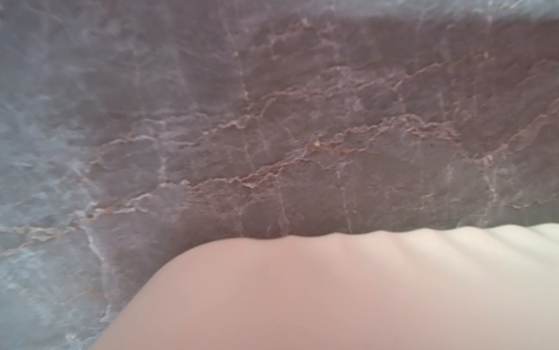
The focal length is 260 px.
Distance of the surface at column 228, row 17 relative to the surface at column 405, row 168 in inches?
2.9
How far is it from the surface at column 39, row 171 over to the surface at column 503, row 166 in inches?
6.4
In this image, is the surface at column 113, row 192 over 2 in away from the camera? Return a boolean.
true
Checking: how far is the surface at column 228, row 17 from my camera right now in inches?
3.1
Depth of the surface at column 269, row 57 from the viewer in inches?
3.2
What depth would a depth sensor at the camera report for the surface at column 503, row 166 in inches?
3.5
